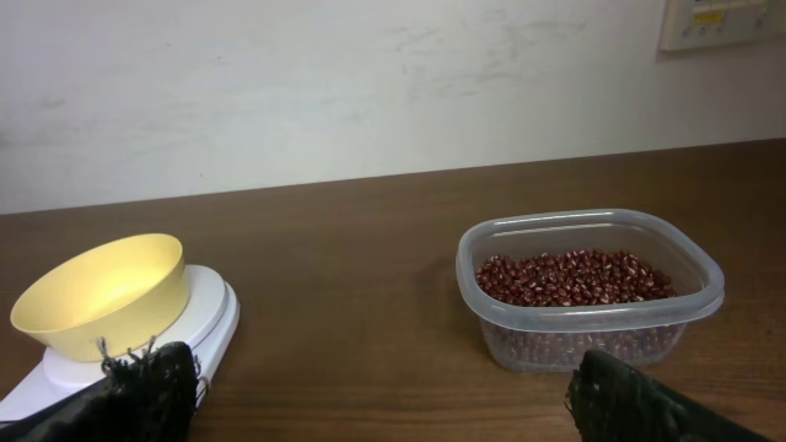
Looking at the image, how far left or right of the fingertips is the bowl at column 111, row 295, in centimetres?
25.0 cm to the left

The scale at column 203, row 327, left of the hand or right of it?
left

Robot self-check: advance 30 cm in gripper direction; still short of the bowl at column 111, row 295?
no

